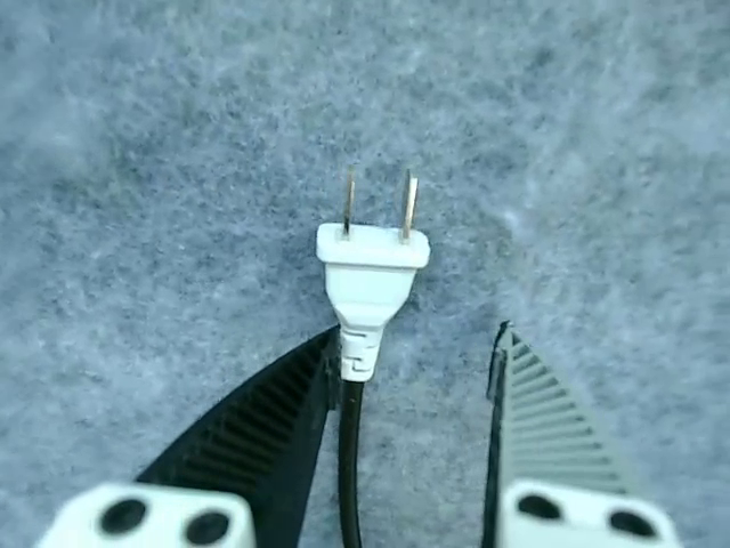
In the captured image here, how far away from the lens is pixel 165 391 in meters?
0.137

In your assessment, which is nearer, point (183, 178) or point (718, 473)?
point (183, 178)

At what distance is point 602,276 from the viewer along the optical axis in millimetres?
120

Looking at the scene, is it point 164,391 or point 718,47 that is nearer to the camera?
point 718,47

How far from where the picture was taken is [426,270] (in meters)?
0.121

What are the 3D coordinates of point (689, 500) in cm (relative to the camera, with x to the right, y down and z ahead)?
(9.1, 6.4, 14.5)

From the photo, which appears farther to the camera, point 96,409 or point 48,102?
point 96,409

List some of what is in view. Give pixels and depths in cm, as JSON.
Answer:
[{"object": "white two-prong plug", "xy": [373, 268], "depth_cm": 11.0}]

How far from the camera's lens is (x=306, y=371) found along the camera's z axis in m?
0.110

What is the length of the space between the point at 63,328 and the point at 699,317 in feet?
0.515

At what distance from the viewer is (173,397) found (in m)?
0.138

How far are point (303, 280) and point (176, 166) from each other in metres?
0.038

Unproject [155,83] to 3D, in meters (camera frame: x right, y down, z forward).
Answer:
(-0.044, -0.040, 0.108)

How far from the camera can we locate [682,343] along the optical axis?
12.6cm

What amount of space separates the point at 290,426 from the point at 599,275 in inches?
3.06

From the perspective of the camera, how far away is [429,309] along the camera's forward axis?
0.125 meters

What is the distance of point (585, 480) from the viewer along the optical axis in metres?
0.080

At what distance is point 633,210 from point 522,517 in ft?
0.241
